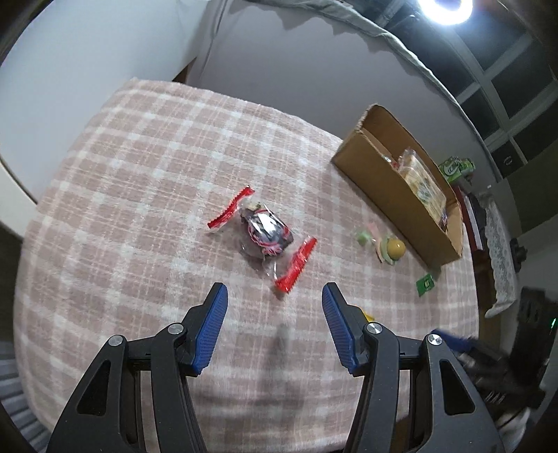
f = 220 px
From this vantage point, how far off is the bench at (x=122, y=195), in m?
0.154 metres
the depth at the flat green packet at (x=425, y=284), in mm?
261 millimetres
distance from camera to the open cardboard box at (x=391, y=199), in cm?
25.1 centimetres
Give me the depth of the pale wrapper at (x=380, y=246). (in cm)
24.7 centimetres
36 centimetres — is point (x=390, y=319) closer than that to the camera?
yes
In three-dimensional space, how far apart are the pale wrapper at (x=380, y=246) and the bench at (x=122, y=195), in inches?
11.3 inches
